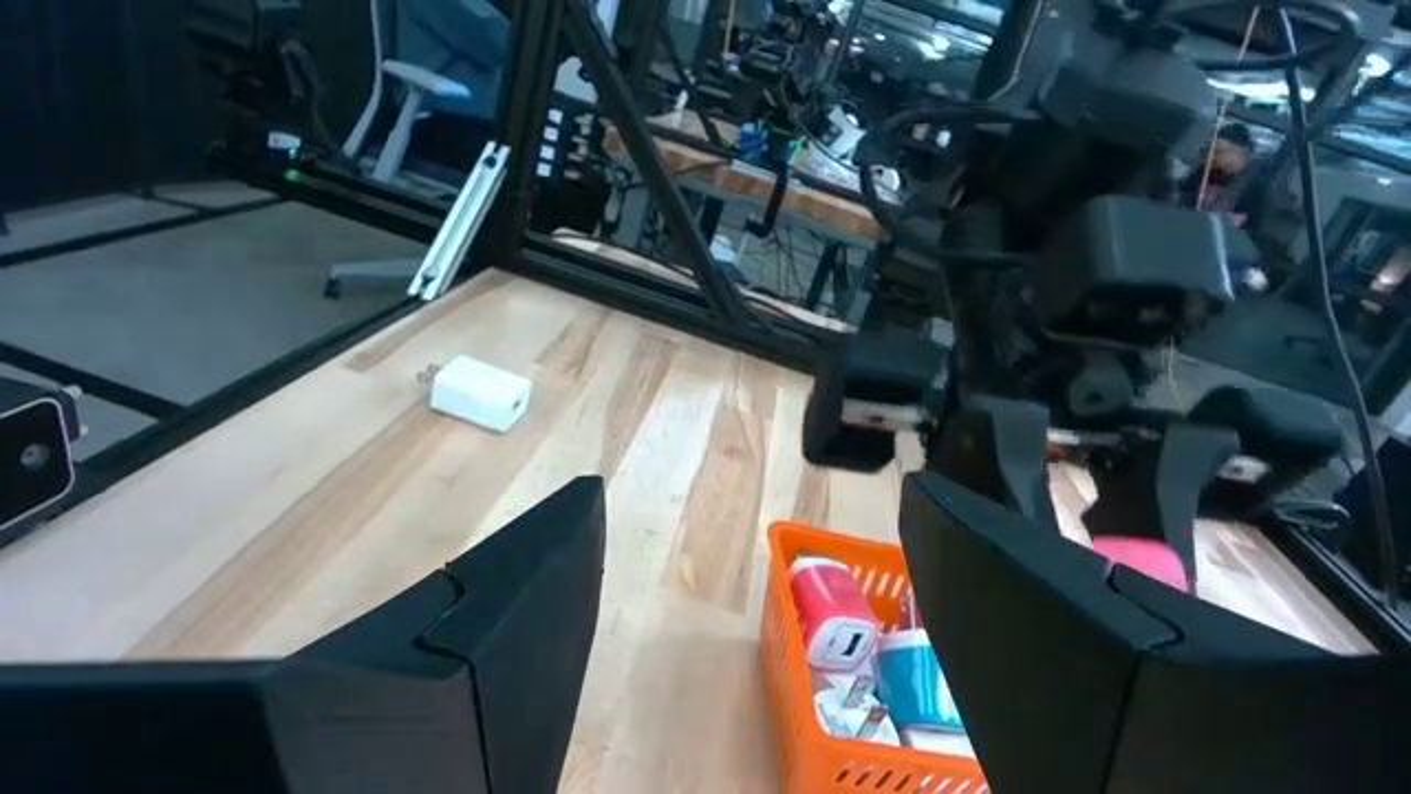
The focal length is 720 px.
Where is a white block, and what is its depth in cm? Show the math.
Pixel: (477, 393)
Edge pixels: (436, 378), (525, 410)
Apparent size = √((525 - 436)² + (410 - 378)²) = 95 px
Physical size ≈ 5.4 cm
Distance = focal length × physical size / apparent size = 720 × 5.4 / 95 = 40.9 cm
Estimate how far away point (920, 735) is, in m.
0.264
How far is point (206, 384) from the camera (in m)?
1.679
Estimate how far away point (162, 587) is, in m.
0.266
